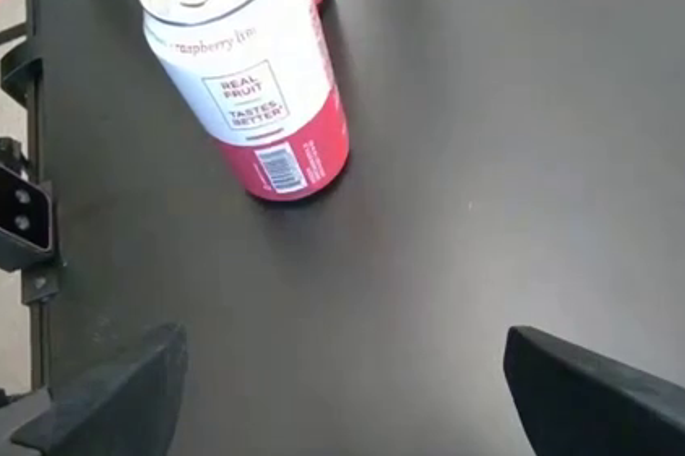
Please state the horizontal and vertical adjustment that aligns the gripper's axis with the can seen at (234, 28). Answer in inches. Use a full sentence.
To center the can seen at (234, 28) on the tool axis, the gripper moves 1.3 in left and 2.5 in up.
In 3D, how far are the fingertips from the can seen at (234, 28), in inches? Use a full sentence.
The can seen at (234, 28) lies roughly 4.9 in from the fingertips.
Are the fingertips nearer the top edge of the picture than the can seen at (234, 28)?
No.
